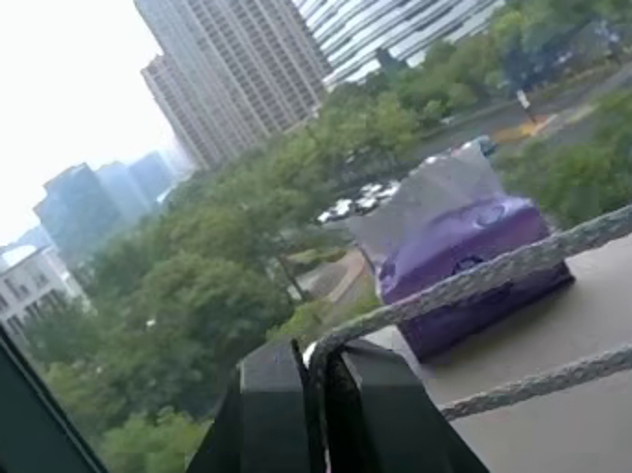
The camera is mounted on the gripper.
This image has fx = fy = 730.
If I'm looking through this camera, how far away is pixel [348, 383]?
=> 81 mm from the camera.
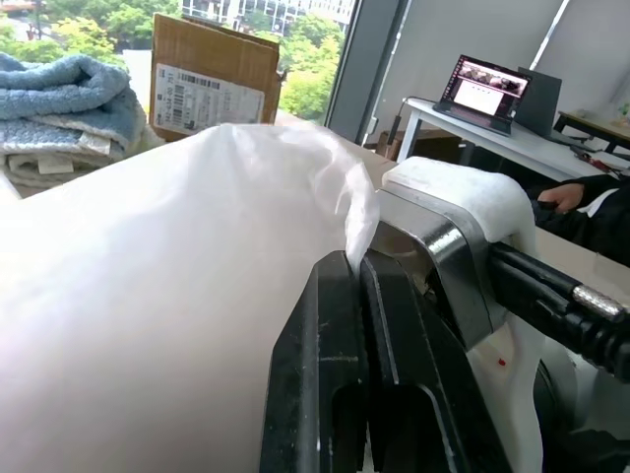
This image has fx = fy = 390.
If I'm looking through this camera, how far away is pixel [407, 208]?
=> 111 mm from the camera.
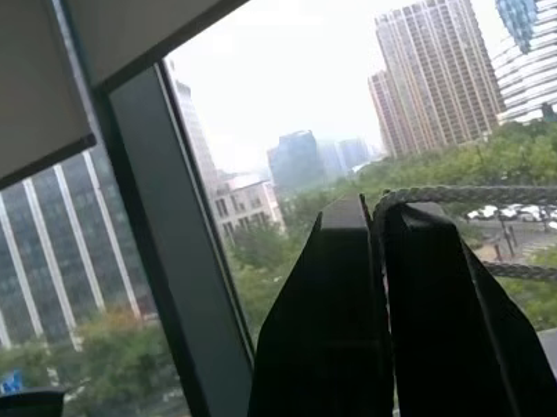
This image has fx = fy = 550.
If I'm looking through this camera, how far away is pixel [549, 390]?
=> 63 mm from the camera.
